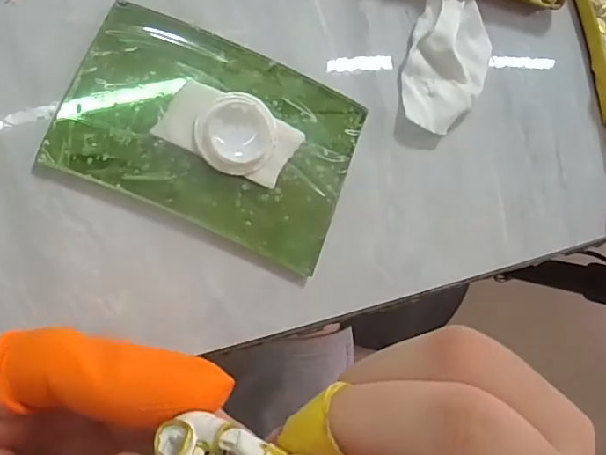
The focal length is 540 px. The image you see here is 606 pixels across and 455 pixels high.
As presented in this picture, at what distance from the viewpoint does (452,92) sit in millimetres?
225

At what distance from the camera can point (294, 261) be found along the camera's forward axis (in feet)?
0.66

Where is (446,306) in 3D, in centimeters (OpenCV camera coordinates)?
(30.6, 15.2, 110.6)

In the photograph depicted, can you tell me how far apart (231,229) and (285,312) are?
0.04 m

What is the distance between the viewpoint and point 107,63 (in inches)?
6.70

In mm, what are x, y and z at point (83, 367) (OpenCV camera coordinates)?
(-45, 29, 103)

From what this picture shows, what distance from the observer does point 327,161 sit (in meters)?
0.20

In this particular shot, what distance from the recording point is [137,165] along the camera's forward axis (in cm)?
17.5

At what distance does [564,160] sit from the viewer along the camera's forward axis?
266 millimetres

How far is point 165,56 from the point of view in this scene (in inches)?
7.02

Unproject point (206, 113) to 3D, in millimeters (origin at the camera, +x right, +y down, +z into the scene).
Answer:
(-31, -39, 179)

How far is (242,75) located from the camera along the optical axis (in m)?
0.19

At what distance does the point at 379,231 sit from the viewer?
218 millimetres
